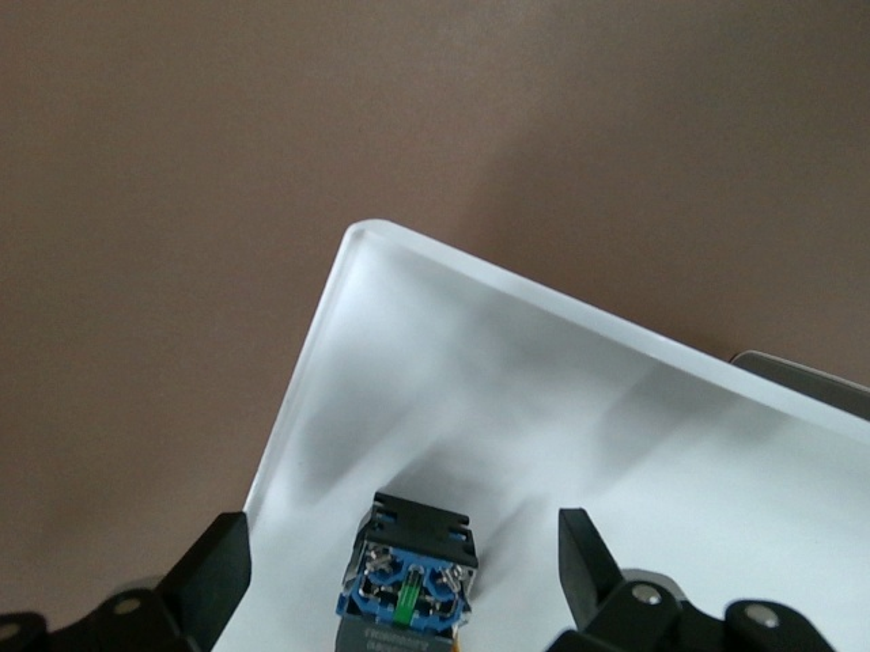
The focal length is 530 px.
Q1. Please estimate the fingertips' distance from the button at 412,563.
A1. 13 millimetres

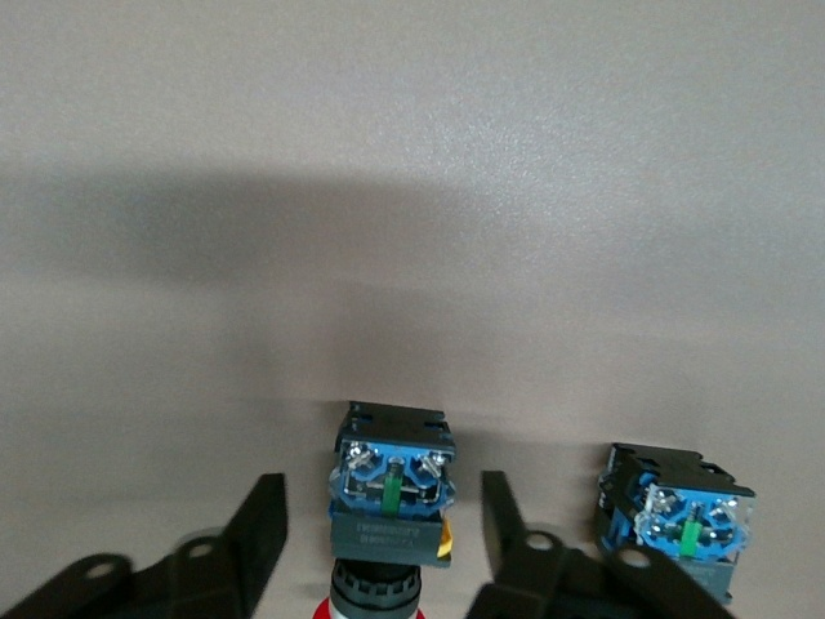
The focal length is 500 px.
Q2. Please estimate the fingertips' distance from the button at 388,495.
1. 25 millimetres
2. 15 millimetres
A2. 1

